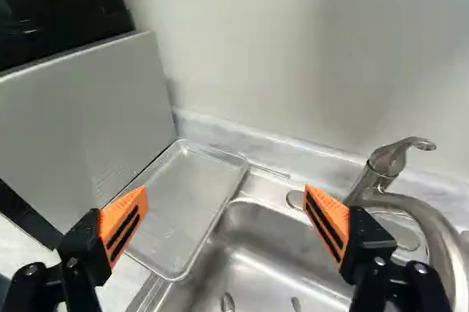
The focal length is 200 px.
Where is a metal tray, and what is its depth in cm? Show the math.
Location: (191, 182)
Endpoints: (138, 261), (203, 146)
Span in pixels = √((203 - 138)² + (261 - 146)²) = 132 px
True span ≈ 32.4 cm
Depth = focal length × true span / span in pixels = 200 × 32.4 / 132 = 49.1 cm
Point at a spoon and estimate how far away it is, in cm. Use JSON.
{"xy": [226, 302], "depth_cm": 49.2}
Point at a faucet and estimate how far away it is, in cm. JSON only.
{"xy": [364, 192], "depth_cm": 35.5}
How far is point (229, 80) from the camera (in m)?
0.488
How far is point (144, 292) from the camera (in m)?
0.345
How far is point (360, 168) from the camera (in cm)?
44.9
